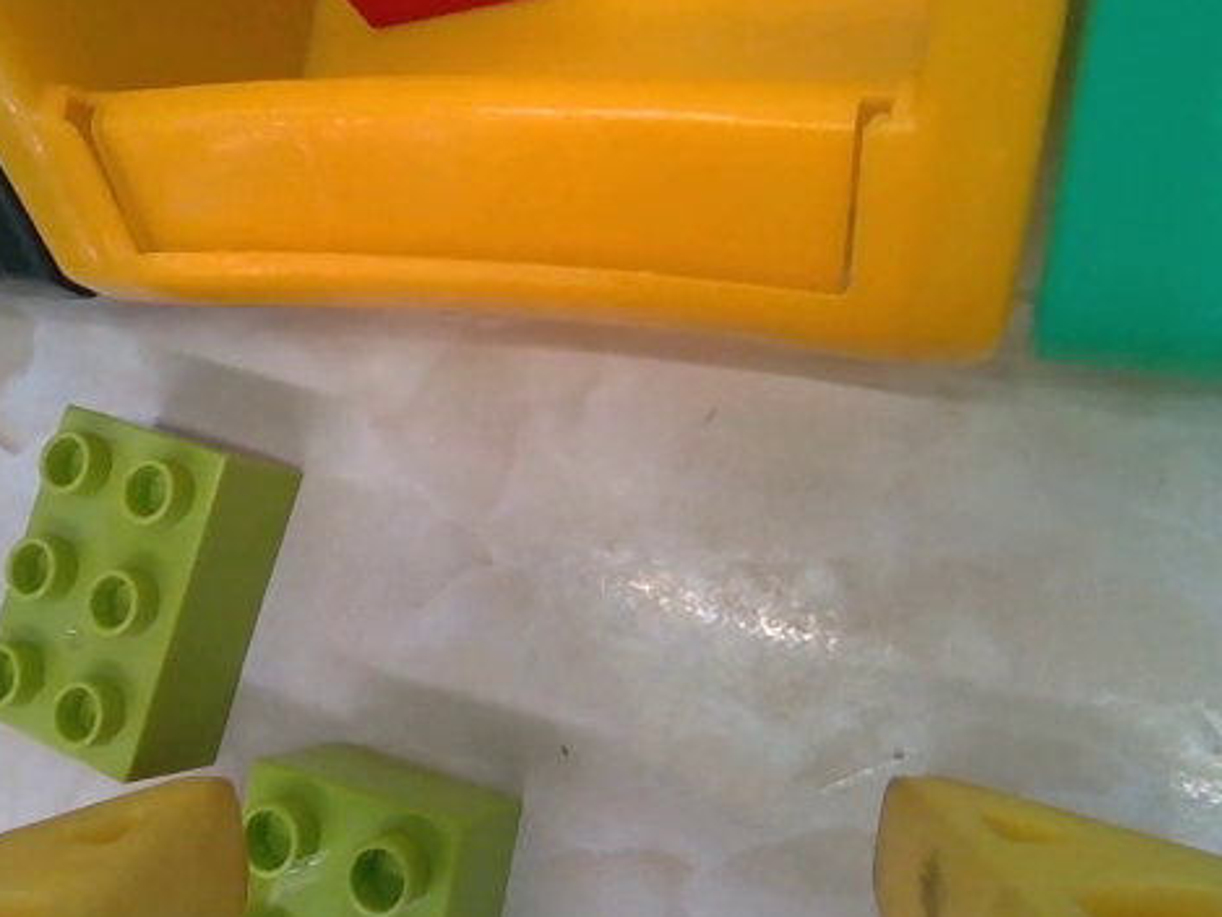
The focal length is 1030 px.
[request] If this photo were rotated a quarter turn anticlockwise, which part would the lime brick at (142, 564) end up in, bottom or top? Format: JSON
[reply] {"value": "bottom"}
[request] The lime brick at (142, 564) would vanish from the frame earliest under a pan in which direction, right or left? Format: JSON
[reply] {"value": "right"}
